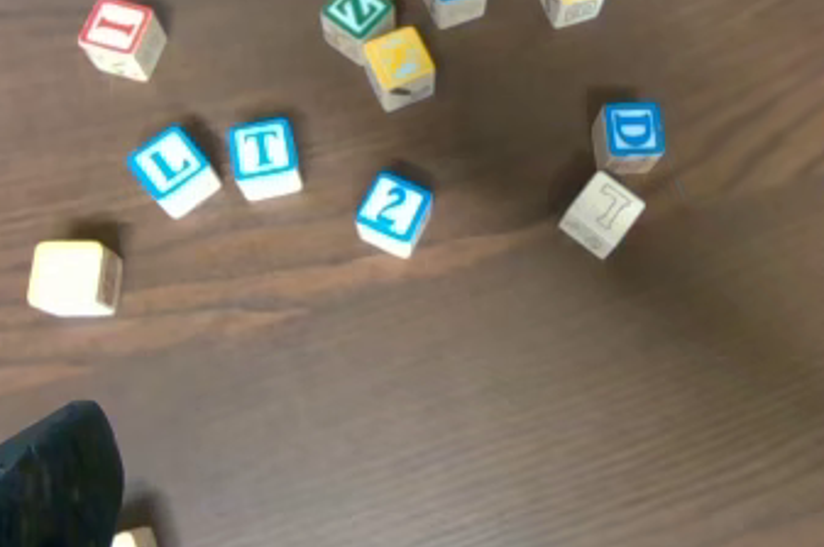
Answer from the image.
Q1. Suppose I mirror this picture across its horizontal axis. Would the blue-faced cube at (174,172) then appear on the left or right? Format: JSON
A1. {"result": "left"}

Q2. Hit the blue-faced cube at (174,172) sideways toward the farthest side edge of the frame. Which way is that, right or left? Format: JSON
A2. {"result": "right"}

